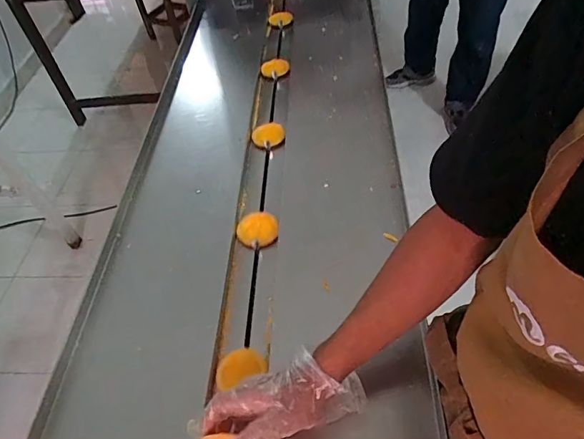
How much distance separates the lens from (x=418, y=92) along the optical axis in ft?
7.673

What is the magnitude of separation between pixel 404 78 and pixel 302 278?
193.6 cm

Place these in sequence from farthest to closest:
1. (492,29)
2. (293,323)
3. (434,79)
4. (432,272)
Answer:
(434,79), (492,29), (293,323), (432,272)

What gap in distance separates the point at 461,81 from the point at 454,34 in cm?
31.2

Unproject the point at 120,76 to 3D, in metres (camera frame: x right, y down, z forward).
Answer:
(-1.045, -0.868, 2.587)

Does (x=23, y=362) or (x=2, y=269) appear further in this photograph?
(x=2, y=269)

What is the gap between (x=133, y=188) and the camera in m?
0.795

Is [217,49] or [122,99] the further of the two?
[122,99]

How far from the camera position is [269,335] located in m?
0.595

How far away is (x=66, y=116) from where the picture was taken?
212.6cm

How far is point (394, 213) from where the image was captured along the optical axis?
699 mm

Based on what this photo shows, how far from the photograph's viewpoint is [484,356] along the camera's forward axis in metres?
0.323

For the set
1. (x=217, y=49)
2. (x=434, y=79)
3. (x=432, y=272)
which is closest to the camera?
(x=432, y=272)

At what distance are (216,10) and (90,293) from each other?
0.898 m

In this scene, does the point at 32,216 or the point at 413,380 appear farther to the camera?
the point at 32,216

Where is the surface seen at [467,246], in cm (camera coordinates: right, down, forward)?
(18.2, 2.9, 42.8)

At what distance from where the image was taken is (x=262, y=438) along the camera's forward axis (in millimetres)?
404

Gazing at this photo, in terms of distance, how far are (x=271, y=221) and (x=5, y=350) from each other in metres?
1.332

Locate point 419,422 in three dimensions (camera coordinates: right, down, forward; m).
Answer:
(0.179, 0.286, 0.571)

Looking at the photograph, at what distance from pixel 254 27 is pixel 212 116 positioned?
36.3 cm

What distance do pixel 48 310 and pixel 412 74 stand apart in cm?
207.6

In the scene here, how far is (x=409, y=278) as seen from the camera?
446mm

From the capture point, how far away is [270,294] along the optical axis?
63.9cm
